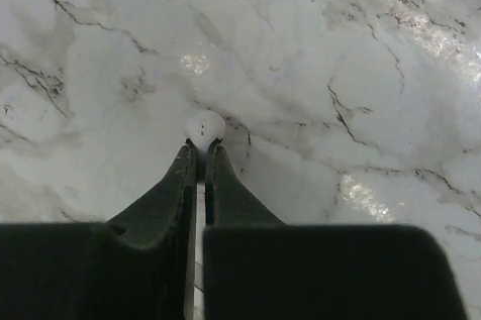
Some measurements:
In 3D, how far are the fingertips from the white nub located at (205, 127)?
0.020 m.
